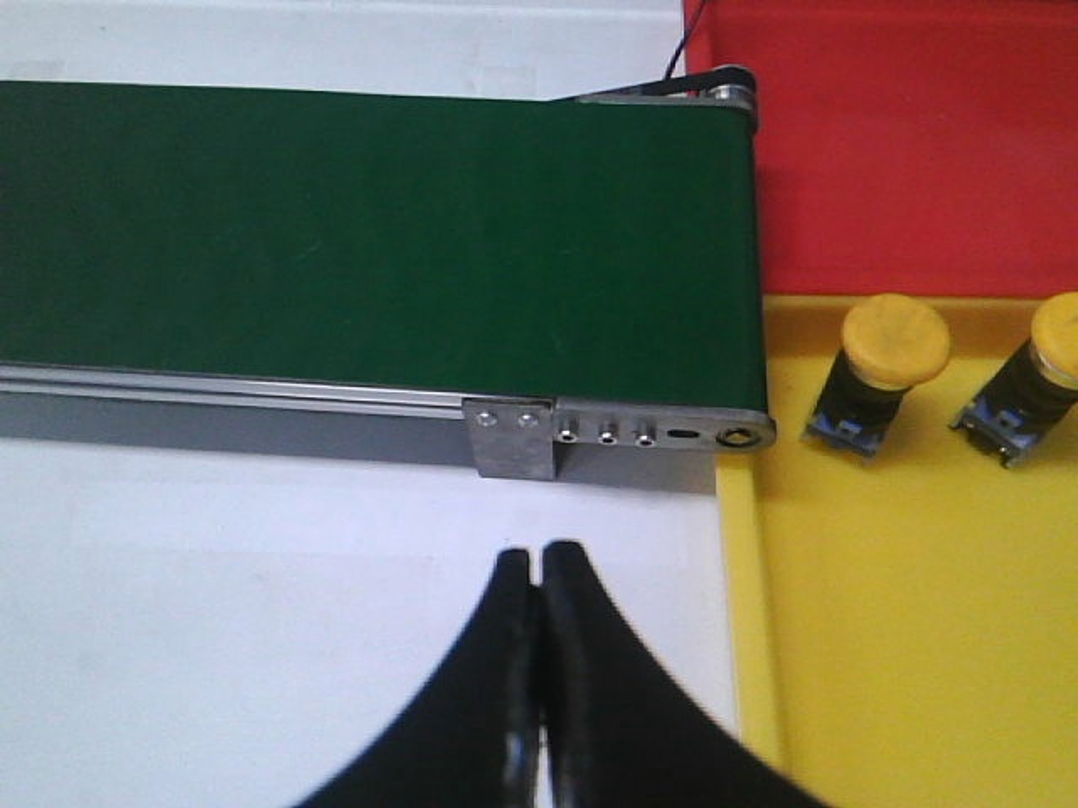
The yellow button @ column 896, row 337 is roughly 3.7 cm across.
The distance from the camera to the bolted bracket @ column 511, row 433 is 32.3 cm.
The image puts the yellow button @ column 896, row 337 at a depth of 30.2 cm.
